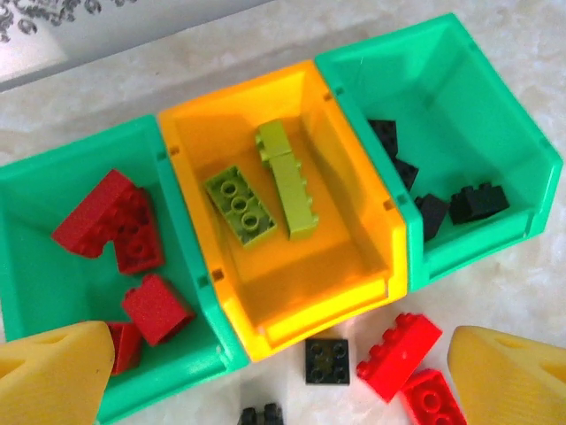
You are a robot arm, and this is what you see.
**Which way is the orange-yellow bin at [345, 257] from the fingertips, left or right, and how far? No need to be exact. Use a full sentence.**
Measured left/right from the fingertips, the orange-yellow bin sits 5 centimeters to the right.

**How far apart sideways are the gripper tips and the broader lime block, and in what direction? No need to be exact. Use a full sentence.**
The sideways correction needed to align the end effector with the broader lime block is 3 centimeters to the left.

**Fingertips: closer than 8 centimeters to the narrow lime strip?**
no

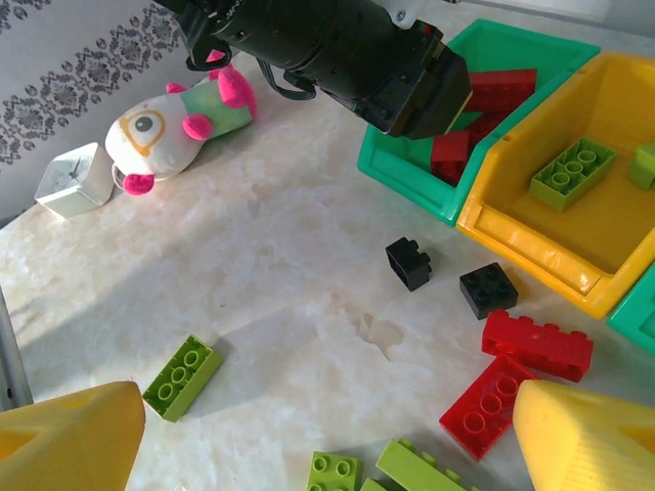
**Which way is the orange-yellow plastic bin at [532, 251] from the fingertips, left or right, and how far? No need to be exact. Use a full sentence.**
Measured left/right from the fingertips, the orange-yellow plastic bin at [532, 251] sits 15 centimeters to the right.

**How far apart sideways are the gripper tips and the long lime green brick at [182, 375], and in what direction? No need to be exact. Use a full sentence.**
The sideways correction needed to align the end effector with the long lime green brick at [182, 375] is 12 centimeters to the left.

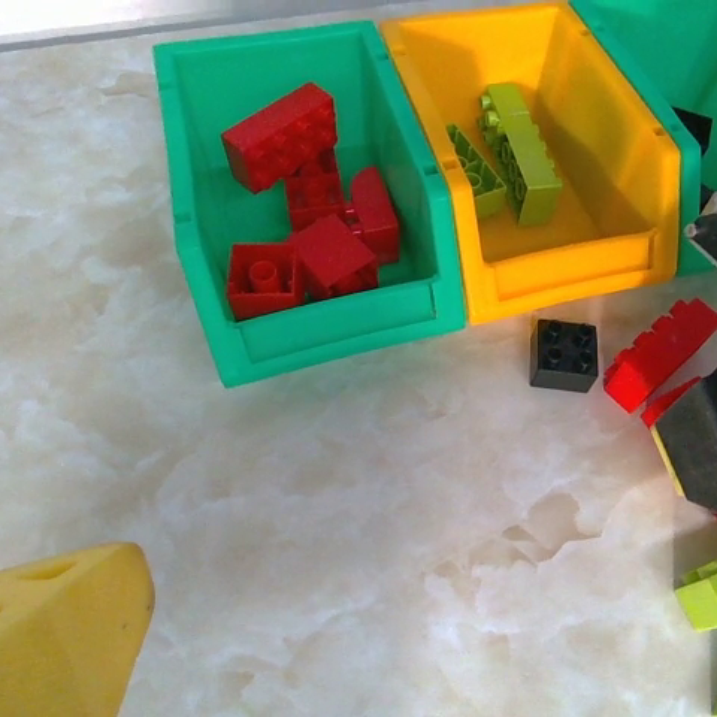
**Which way is the green bin at [196, 196] from the fingertips, left or right, and how far? No need to be exact. Use a full sentence.**
Measured left/right from the fingertips, the green bin at [196, 196] sits 11 centimeters to the left.

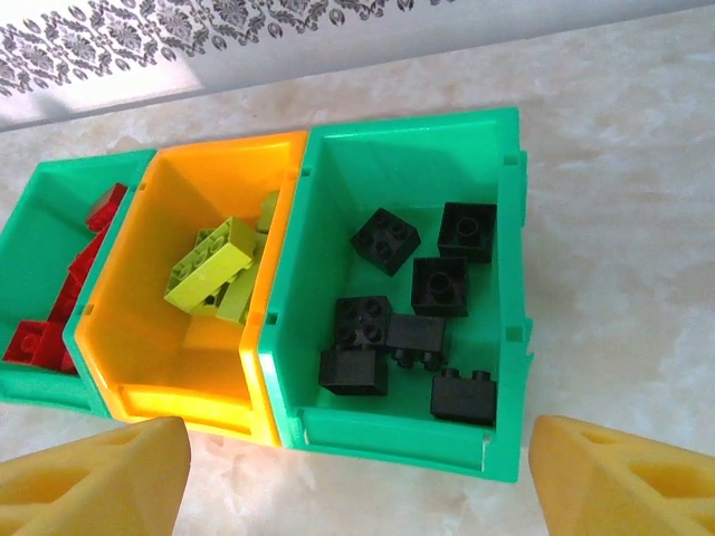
**Which way is the orange-yellow container at [202, 381] from the fingertips, left or right, and how far? No need to be exact. Use a full sentence.**
Measured left/right from the fingertips, the orange-yellow container at [202, 381] sits 11 centimeters to the left.

